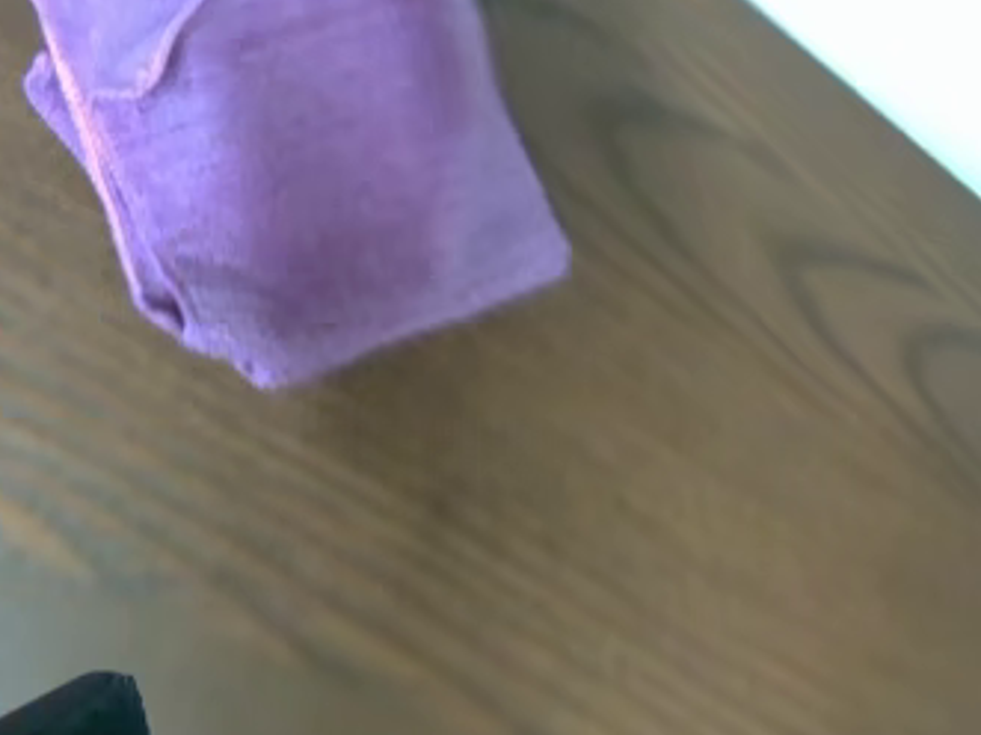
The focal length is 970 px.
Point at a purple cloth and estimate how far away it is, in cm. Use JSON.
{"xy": [265, 90], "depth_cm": 30.4}
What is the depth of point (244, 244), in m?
0.305
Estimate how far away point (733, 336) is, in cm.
43.7
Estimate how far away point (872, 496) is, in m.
0.472
